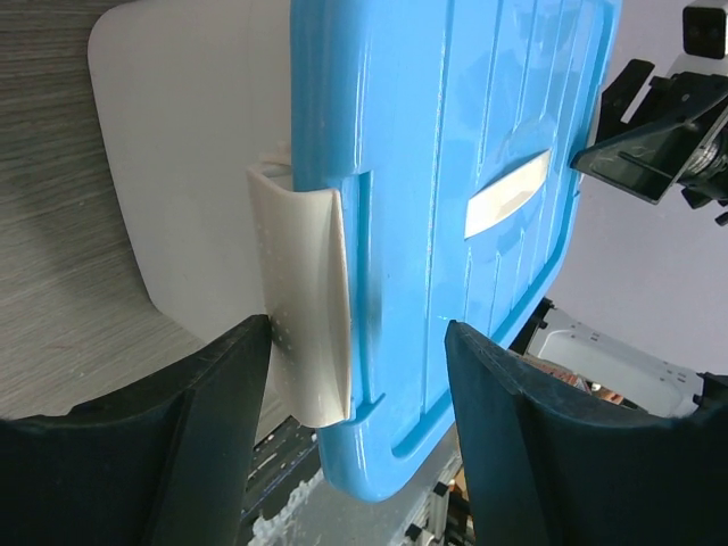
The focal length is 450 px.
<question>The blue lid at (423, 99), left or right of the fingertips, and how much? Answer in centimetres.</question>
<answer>right 2.0</answer>
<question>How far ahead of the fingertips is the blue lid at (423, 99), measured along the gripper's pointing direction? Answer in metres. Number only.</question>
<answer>0.047</answer>
